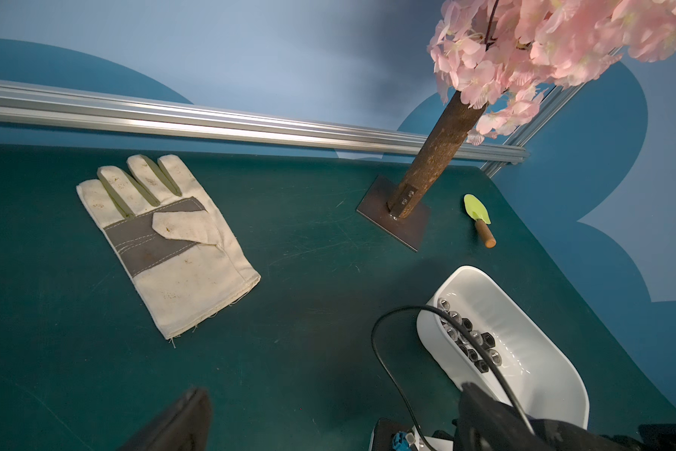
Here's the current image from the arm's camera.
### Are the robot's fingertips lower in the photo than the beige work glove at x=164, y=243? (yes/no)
Yes.

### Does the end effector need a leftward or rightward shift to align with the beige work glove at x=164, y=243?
Left.

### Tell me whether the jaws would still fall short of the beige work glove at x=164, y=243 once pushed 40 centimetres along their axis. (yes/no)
No.

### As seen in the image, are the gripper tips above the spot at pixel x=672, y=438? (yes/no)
Yes.

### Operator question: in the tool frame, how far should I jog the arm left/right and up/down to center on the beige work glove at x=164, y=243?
Left by 21.7 centimetres, down by 6.0 centimetres.

